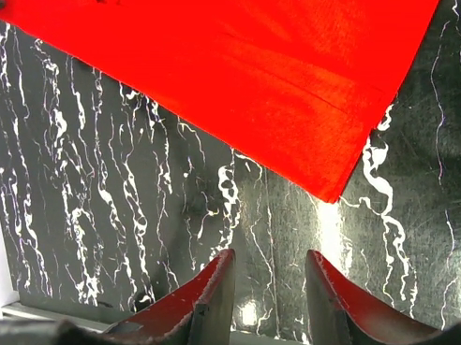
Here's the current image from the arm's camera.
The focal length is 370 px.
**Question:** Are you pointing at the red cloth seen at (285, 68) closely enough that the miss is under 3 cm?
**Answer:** Nope.

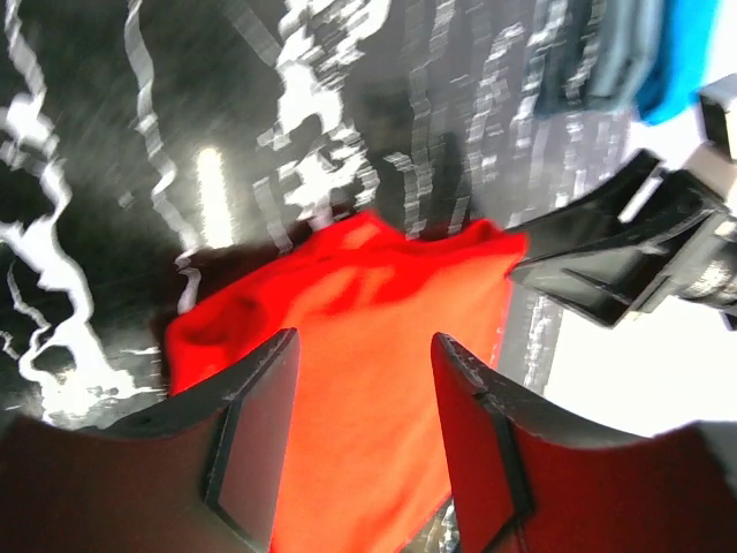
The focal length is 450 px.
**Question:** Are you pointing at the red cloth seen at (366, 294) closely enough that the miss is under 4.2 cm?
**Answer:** Yep.

